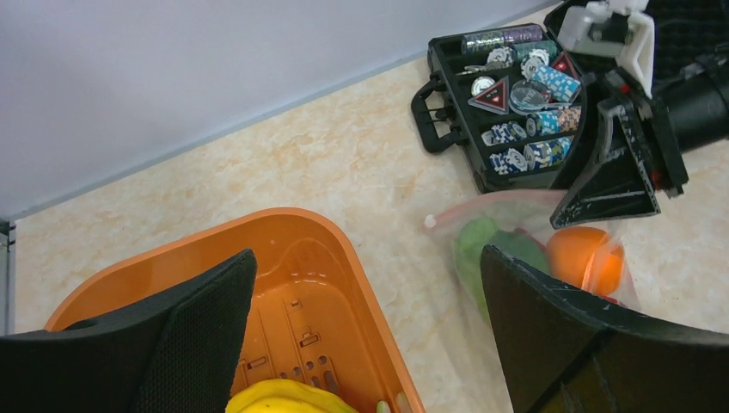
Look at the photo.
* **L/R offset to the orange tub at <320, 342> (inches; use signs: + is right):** -2.3
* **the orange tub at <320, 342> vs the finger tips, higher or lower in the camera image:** lower
